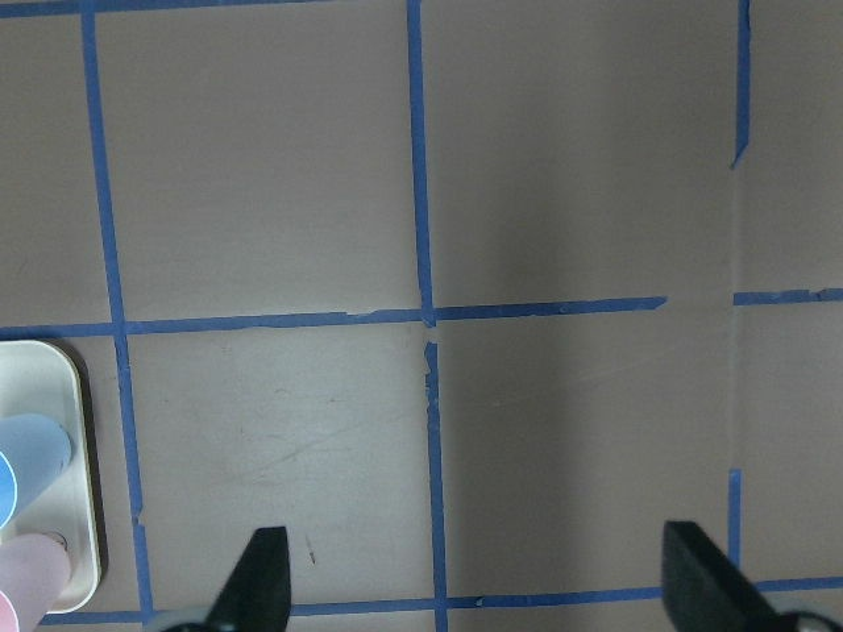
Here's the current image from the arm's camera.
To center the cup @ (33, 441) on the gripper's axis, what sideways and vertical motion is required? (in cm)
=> Go 29.4 cm to the left and 6.2 cm down.
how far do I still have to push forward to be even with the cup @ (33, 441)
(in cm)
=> It's 26.7 cm.
